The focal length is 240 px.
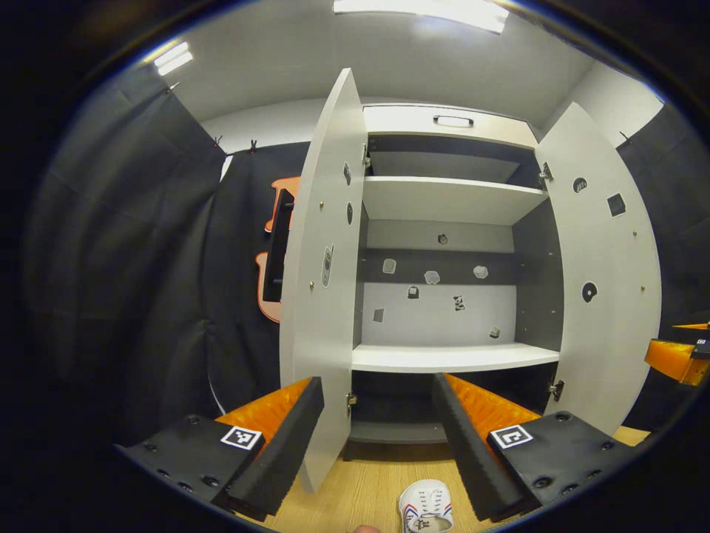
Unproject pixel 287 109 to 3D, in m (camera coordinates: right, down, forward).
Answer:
(-0.522, -1.281, 1.302)

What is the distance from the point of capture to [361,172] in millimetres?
507

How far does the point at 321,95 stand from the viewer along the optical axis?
4.216 ft

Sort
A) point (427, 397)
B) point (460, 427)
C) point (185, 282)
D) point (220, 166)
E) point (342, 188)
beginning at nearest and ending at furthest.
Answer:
1. point (460, 427)
2. point (342, 188)
3. point (427, 397)
4. point (185, 282)
5. point (220, 166)

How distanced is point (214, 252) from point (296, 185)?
0.53 metres

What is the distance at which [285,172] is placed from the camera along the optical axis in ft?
3.64

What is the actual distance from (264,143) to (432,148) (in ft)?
3.71

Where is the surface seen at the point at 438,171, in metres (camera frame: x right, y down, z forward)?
(0.282, -0.378, 0.726)

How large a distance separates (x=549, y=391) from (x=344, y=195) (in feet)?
2.15

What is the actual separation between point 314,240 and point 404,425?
1.659 feet

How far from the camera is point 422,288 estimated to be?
27.63 inches

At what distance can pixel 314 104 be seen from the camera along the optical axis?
1289 mm

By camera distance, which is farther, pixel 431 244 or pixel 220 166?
pixel 220 166

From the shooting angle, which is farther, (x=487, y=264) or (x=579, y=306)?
(x=487, y=264)

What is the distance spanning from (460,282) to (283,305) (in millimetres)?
621

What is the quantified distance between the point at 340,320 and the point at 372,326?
378 mm

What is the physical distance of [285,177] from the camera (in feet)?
3.60

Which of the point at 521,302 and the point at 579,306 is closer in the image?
the point at 579,306

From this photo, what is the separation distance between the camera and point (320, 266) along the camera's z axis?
0.896 ft

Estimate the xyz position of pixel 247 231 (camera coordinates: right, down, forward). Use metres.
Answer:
(-0.524, -0.193, 1.056)

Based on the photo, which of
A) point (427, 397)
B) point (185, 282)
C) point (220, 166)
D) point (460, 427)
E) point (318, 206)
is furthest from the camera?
point (220, 166)

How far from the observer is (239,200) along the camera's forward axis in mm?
1077

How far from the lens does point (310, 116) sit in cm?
125.5
